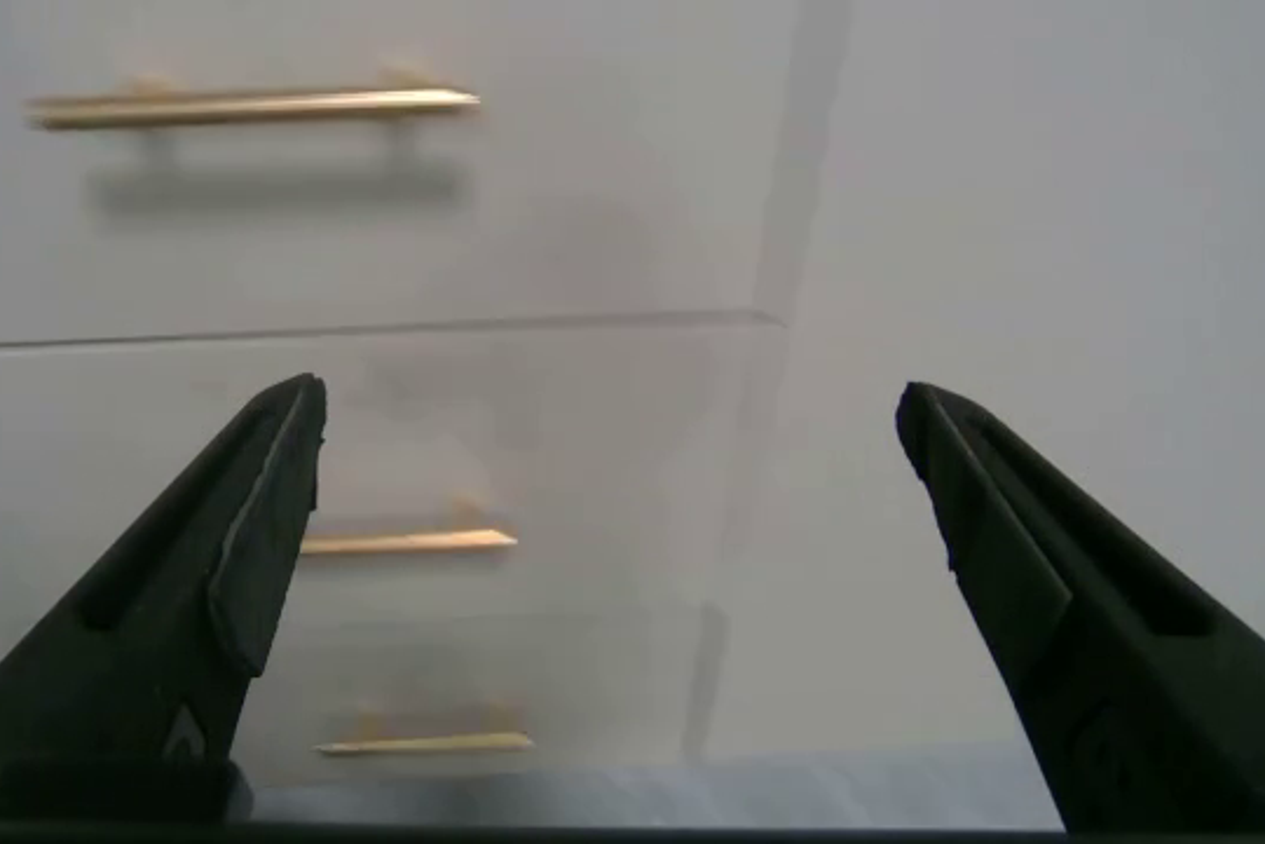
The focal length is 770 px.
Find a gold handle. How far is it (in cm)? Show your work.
Location: (139, 109)
Edges: (29, 114), (476, 97)
Span in pixels = √((476 − 29)² + (114 − 97)²) = 447 px
Actual span ≈ 15.1 cm
Distance from the camera = focal length × actual span ÷ span in pixels = 770 × 15.1 ÷ 447 = 26.0 cm
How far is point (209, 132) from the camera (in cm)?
28.4
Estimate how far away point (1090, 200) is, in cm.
33.8
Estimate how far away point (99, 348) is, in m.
0.343
